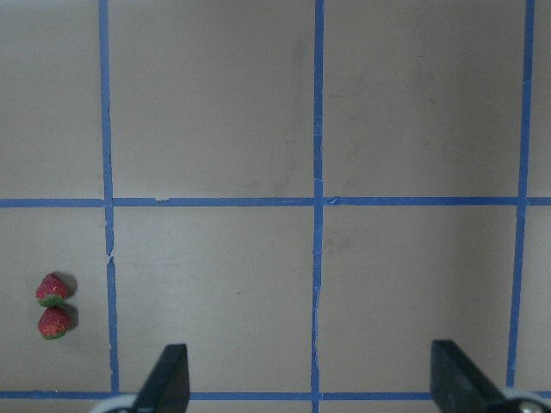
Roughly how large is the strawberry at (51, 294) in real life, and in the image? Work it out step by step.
Real span: about 3.0 cm
Edges: (41, 284), (60, 303)
Apparent span = sqrt((60 - 41)^2 + (303 - 284)^2) = 27 px
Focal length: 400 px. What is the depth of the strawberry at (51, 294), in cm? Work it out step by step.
Distance = focal length * real span / apparent span = 400 * 3.0 / 27 = 44.4 cm
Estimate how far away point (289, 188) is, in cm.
46.0
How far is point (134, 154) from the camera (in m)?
0.46
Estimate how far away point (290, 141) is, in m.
0.46
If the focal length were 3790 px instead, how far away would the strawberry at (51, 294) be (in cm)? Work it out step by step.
Distance = focal length * real span / apparent span = 3790 * 3.0 / 27 = 421.1 cm
